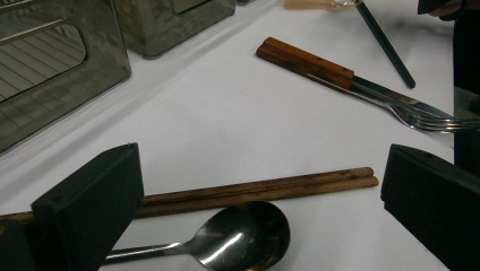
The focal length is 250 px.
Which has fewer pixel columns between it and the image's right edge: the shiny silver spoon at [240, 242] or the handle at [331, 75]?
The handle
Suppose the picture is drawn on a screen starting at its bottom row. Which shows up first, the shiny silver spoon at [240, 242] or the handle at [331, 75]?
The shiny silver spoon
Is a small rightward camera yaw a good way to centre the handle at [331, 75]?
Yes
